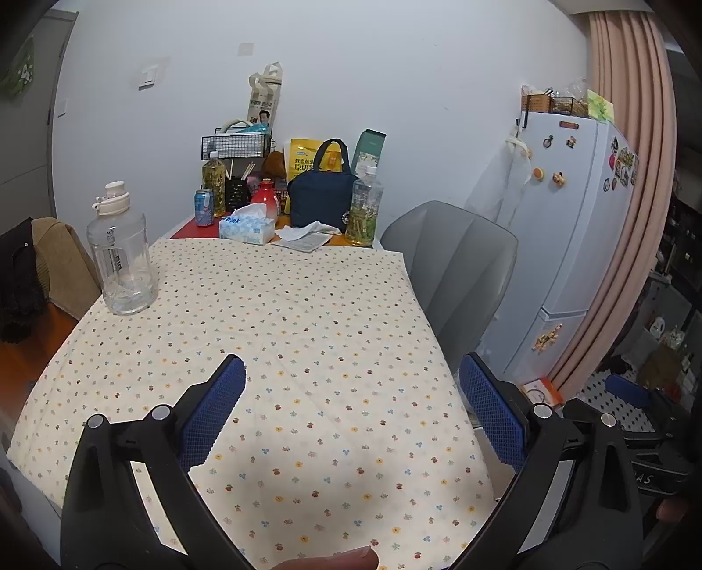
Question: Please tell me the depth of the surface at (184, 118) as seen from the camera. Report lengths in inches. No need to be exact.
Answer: 33

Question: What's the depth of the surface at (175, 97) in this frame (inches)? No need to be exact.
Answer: 30

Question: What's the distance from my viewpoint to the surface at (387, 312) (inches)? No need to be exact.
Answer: 20

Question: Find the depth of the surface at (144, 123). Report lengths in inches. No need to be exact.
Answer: 31

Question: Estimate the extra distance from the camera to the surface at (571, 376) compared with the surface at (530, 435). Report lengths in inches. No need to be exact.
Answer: 40

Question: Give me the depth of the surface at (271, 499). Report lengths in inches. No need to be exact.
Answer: 8

